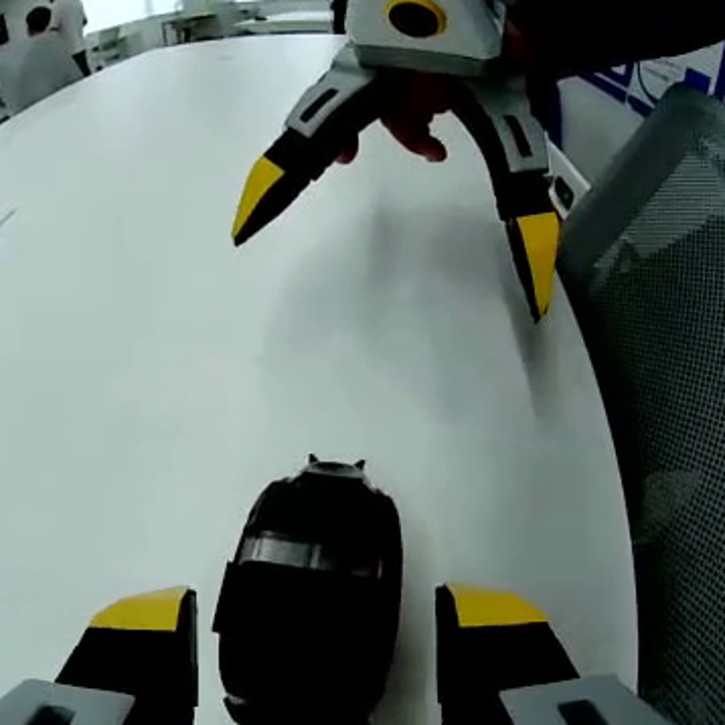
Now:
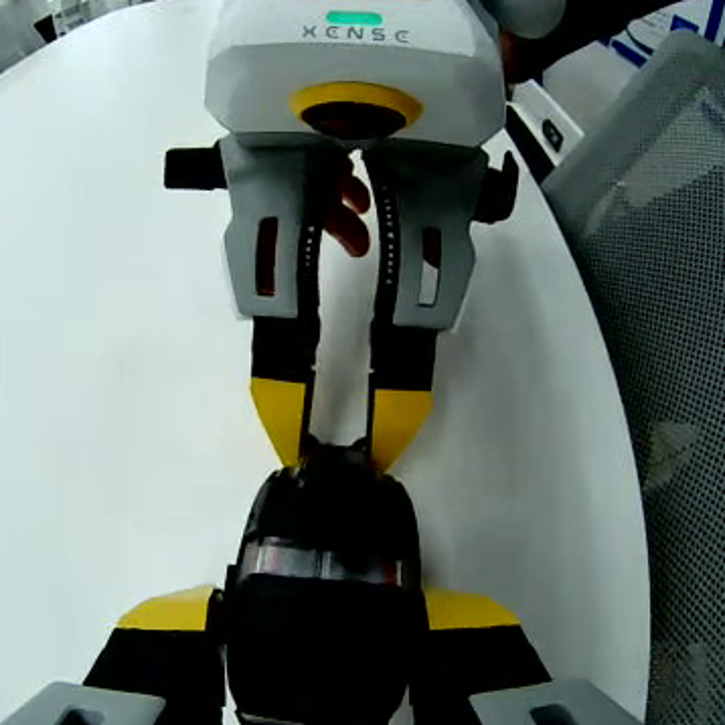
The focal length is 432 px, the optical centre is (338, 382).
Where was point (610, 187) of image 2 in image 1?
[614, 241]
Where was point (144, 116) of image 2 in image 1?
[178, 154]
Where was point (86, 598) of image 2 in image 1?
[82, 591]
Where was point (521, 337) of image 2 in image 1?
[520, 378]
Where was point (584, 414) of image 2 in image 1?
[578, 452]
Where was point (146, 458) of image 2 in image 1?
[156, 467]
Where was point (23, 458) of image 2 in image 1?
[37, 456]
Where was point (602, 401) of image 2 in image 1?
[596, 441]
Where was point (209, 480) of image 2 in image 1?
[214, 492]
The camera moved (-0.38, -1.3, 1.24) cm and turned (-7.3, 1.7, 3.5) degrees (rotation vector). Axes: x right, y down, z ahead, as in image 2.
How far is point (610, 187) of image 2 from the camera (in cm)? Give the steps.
In image 1: (614, 241)
Lens distortion: too large to triangulate
Depth ≈ 25.7 cm
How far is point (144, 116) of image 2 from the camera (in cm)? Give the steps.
In image 1: (178, 154)
Lens distortion: too large to triangulate
Depth ≈ 37.0 cm
